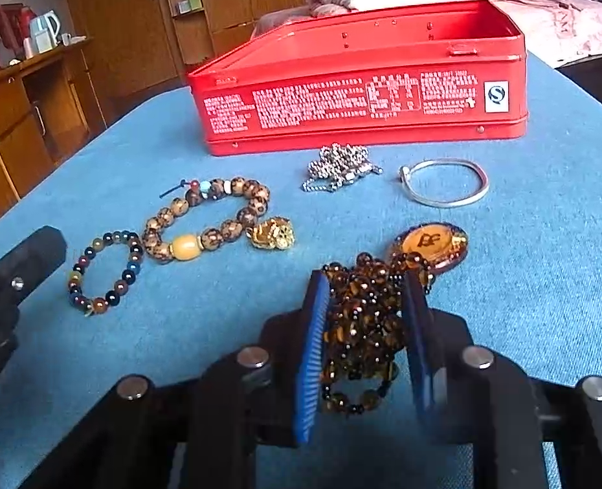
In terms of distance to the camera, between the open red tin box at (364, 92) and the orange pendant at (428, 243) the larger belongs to the open red tin box.
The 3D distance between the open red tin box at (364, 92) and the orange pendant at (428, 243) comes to 12.9 cm.
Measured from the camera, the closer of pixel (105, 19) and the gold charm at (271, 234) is the gold charm at (271, 234).
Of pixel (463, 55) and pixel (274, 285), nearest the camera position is pixel (274, 285).
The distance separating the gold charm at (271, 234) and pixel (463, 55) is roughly 15.4 cm.
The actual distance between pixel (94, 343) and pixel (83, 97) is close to 215.6 cm.
